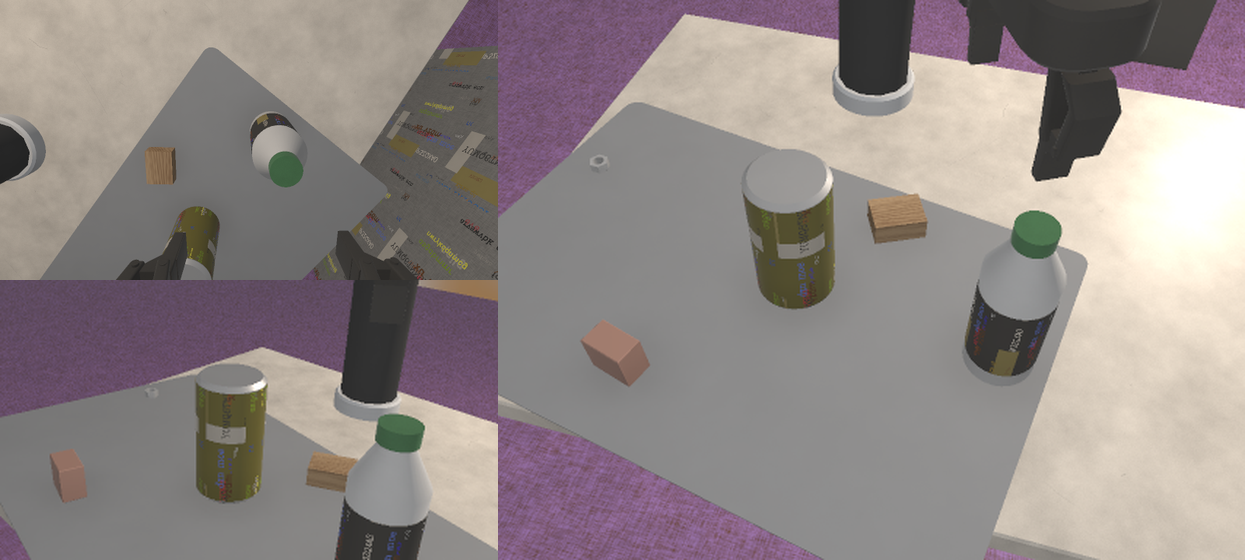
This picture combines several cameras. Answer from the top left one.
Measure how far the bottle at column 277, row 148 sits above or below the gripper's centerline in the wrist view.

About 1.3 in up.

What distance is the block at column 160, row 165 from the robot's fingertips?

About 9.2 in from the block at column 160, row 165.

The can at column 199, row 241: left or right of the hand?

From what I can see, left.

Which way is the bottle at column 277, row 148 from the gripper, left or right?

Right, no doubt.

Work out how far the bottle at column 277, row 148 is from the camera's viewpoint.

Depth: 10.4 in.

